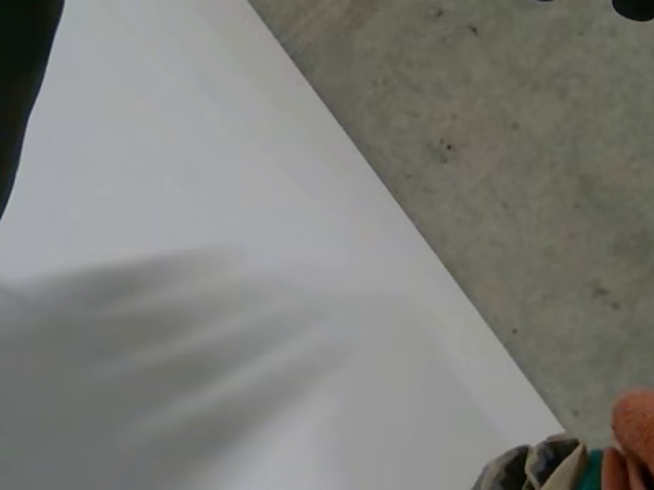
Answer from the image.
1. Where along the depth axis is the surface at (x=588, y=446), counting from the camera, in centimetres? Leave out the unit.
63.0
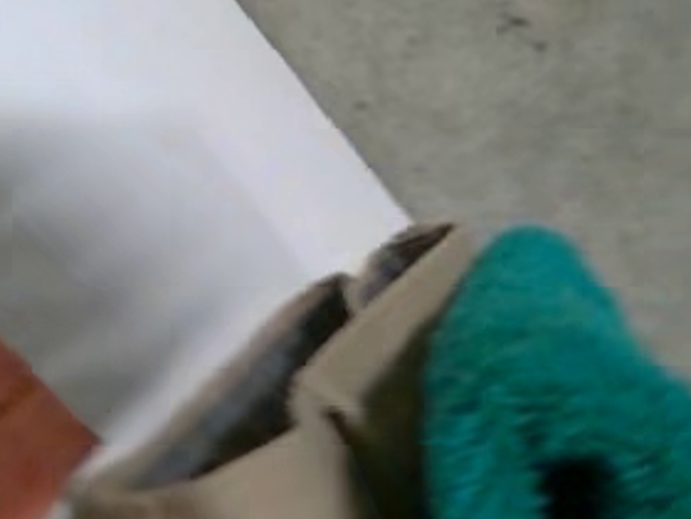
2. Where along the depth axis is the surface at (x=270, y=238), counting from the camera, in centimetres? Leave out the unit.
38.7
